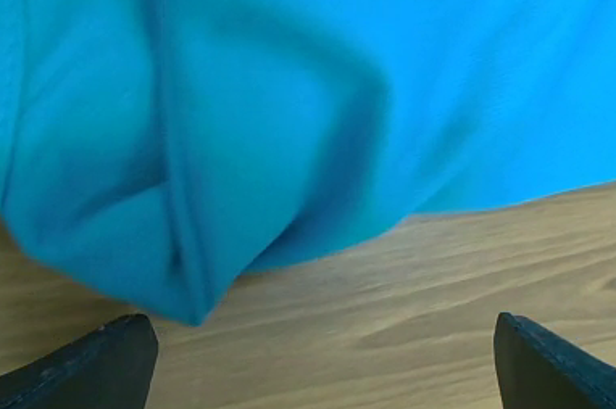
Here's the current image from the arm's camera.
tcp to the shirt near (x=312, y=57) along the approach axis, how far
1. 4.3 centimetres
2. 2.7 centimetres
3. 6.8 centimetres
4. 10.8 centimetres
2. 2.7 centimetres
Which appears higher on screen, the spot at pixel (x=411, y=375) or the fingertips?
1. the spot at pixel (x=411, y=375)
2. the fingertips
2. the fingertips
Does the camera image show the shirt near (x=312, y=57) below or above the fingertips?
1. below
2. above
2. above
